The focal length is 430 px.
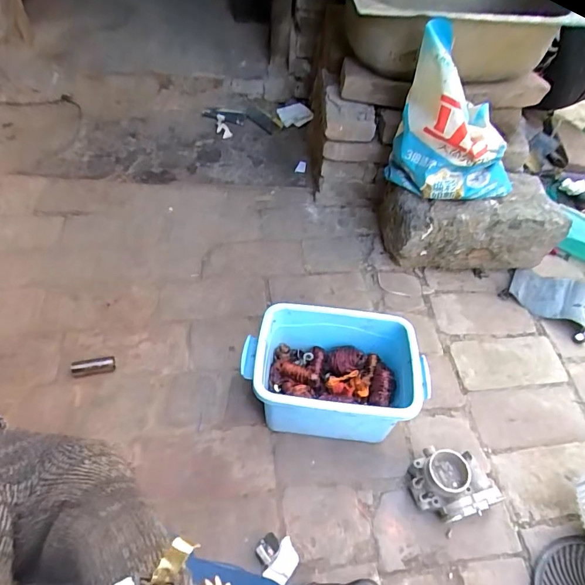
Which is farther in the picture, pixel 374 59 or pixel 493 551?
pixel 374 59

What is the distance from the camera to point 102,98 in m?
1.392

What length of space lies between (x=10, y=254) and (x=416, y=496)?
1001 mm

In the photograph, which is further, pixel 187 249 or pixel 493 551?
pixel 187 249

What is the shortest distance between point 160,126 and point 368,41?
0.779 m

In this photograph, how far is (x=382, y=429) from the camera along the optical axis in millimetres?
708

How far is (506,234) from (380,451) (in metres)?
0.518

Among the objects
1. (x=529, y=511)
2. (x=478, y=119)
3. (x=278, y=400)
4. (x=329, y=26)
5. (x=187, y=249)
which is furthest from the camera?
(x=187, y=249)

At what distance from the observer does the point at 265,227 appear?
110.8cm

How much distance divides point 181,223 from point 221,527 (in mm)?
716

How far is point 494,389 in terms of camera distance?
2.810 ft

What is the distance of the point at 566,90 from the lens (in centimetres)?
108.4

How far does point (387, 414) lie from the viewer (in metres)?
0.648

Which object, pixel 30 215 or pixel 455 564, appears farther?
pixel 30 215

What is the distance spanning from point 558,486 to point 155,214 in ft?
3.420

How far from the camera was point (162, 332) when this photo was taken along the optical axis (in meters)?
0.902

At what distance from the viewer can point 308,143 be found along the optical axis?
1249 mm

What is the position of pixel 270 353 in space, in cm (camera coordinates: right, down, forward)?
(-4.1, 11.4, 81.1)

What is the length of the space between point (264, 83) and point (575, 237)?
93.7 cm

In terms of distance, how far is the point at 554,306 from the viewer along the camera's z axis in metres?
0.971

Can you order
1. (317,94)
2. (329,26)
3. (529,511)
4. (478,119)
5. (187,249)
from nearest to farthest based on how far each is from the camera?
(529,511) → (478,119) → (329,26) → (187,249) → (317,94)

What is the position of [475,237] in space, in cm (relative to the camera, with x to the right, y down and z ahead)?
(38.8, -11.7, 92.0)

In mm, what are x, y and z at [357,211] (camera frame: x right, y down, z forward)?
(169, -210, 1133)
